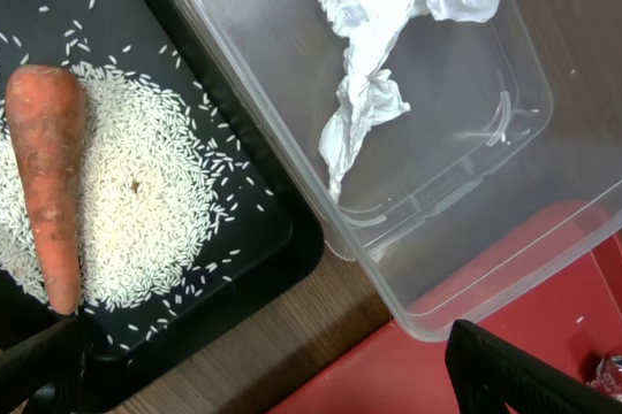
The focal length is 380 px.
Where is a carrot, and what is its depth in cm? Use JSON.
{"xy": [44, 96], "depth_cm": 18.4}
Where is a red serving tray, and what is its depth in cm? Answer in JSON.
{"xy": [569, 322], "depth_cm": 30.9}
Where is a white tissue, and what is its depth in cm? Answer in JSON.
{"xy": [369, 21], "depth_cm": 20.3}
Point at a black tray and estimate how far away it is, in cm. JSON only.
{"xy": [280, 235], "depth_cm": 25.7}
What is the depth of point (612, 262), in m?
0.294
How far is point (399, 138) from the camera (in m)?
0.254
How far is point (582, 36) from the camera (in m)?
0.263
